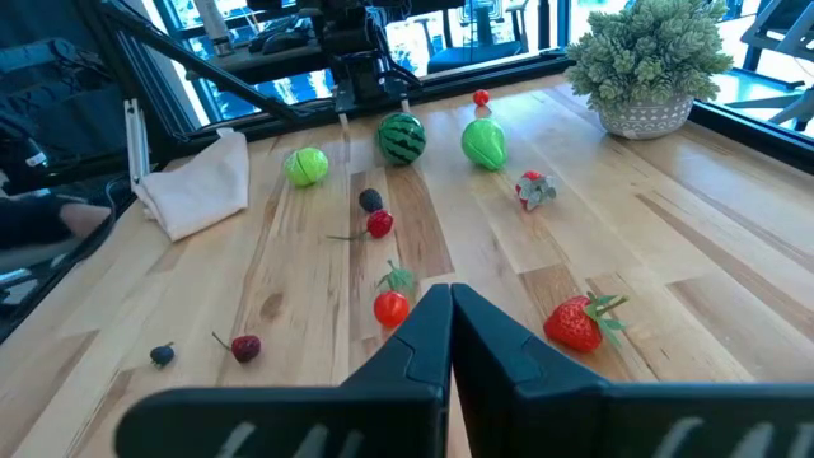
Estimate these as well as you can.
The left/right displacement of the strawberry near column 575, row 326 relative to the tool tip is 8.4 centimetres to the right.
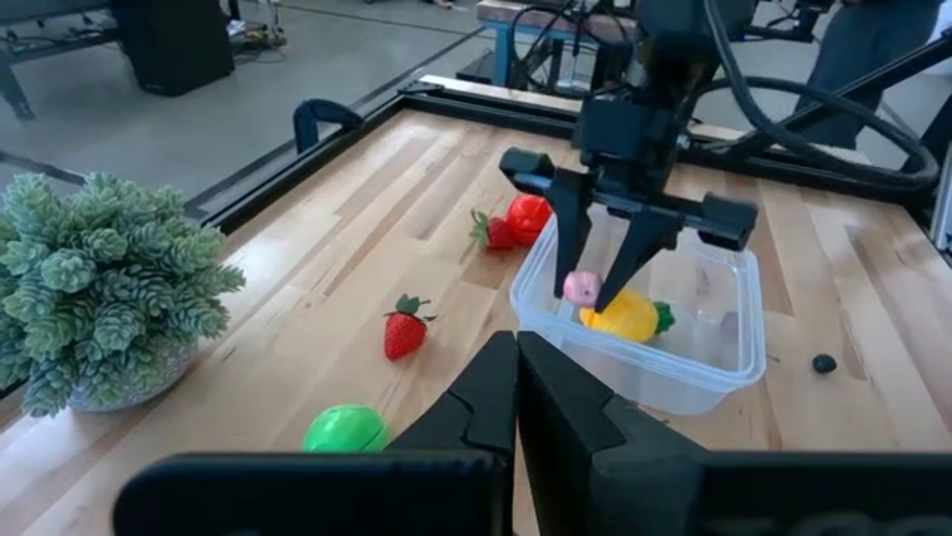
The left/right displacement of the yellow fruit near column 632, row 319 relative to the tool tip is 10.4 centimetres to the right.
